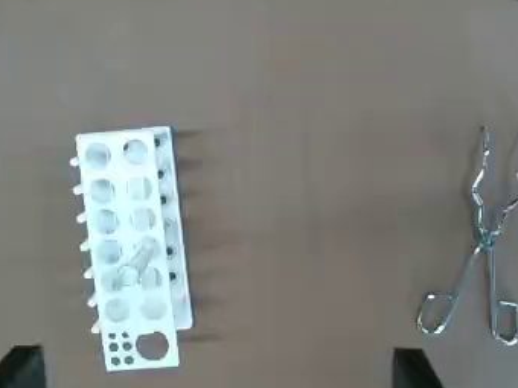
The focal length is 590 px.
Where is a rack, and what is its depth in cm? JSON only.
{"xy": [131, 248], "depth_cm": 54.0}
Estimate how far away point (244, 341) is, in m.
0.647
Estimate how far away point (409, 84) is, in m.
0.609
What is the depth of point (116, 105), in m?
0.621
